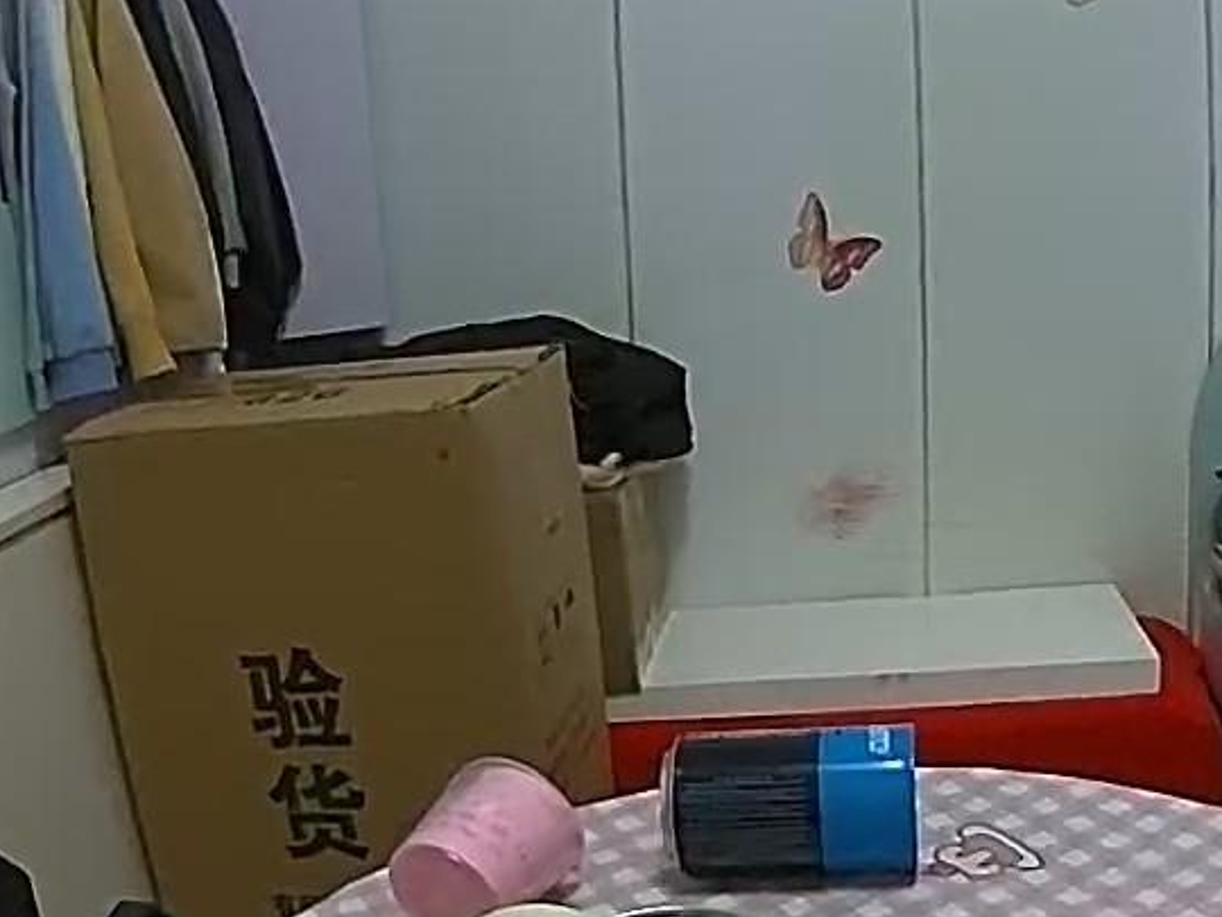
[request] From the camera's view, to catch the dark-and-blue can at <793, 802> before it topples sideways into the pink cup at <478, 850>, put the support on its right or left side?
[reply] Left.
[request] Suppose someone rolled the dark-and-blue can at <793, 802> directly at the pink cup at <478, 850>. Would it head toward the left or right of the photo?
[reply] Left.
